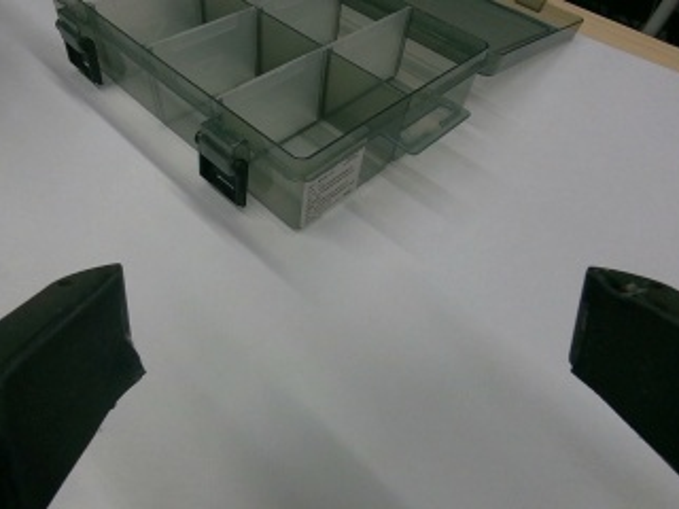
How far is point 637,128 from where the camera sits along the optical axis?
268 millimetres

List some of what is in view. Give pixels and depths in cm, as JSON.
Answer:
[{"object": "box", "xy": [287, 88], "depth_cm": 20.4}]

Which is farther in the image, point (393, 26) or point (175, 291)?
point (393, 26)

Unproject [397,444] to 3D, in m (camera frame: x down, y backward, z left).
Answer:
(0.061, -0.149, -0.019)

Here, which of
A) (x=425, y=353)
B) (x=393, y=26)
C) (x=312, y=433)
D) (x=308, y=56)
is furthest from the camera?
(x=393, y=26)

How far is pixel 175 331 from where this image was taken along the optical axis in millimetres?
162

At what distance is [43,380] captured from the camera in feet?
0.20

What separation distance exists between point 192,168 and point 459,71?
0.428 feet

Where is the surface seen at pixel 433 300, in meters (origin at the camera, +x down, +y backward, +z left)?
(0.018, -0.184, -0.037)

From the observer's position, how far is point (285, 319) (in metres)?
0.17

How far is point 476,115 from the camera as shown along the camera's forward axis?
259 millimetres

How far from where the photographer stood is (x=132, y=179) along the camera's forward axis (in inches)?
7.98

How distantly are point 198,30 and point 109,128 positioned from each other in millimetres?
65

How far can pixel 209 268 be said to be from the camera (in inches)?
7.07

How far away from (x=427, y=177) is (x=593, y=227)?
0.256ft

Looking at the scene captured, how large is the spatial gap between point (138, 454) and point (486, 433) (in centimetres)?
11.1

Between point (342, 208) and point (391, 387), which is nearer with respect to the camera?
point (391, 387)

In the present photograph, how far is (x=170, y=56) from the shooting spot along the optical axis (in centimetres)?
20.2
